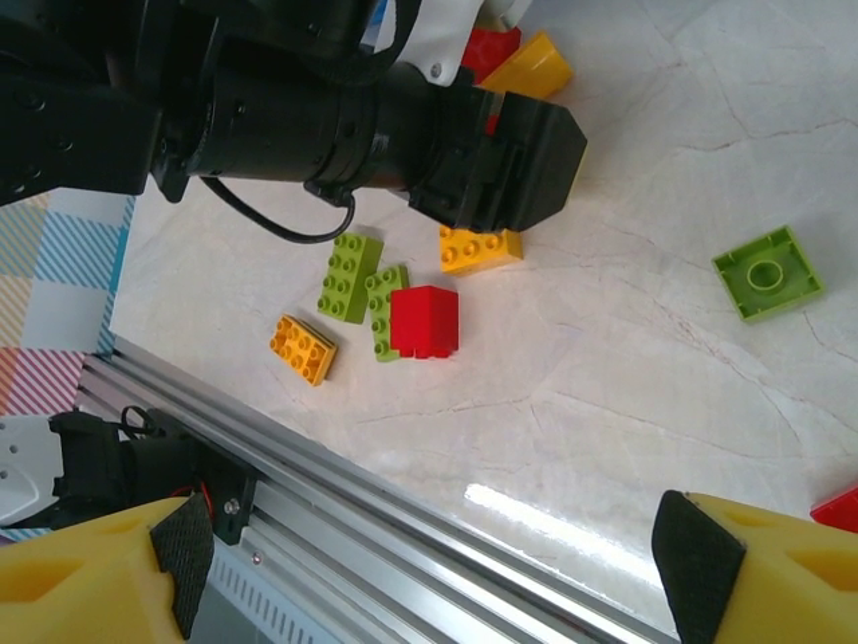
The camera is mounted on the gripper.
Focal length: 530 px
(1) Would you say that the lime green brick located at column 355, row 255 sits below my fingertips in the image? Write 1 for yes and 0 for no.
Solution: 0.
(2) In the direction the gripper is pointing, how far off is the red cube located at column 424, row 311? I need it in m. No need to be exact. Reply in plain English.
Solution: Projected onto the approach axis, the distance from the fingertips to the red cube located at column 424, row 311 comes to 0.22 m.
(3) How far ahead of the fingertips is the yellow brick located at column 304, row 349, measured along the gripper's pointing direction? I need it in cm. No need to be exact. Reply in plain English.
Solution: The forward distance from the fingertips along the gripper's axis to the yellow brick located at column 304, row 349 is 28 cm.
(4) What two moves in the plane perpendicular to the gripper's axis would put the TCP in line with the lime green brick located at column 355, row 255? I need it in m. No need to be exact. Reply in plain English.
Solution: Aligning the claw with the lime green brick located at column 355, row 255 in the tool frame takes 0.05 m to the left and 0.05 m down.
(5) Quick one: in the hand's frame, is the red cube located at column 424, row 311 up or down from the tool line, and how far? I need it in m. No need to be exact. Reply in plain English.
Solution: For the arm to point straight at the red cube located at column 424, row 311, its up/down shift in the gripper frame is 0.06 m down.
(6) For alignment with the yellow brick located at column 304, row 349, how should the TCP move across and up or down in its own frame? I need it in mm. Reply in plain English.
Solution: The sideways and vertical offset from the gripper's axis to the yellow brick located at column 304, row 349 is 93 mm to the left and 122 mm down.
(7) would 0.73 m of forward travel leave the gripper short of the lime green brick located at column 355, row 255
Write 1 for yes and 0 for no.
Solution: 0
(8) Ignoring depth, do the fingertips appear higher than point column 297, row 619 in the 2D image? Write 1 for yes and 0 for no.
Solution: 1.
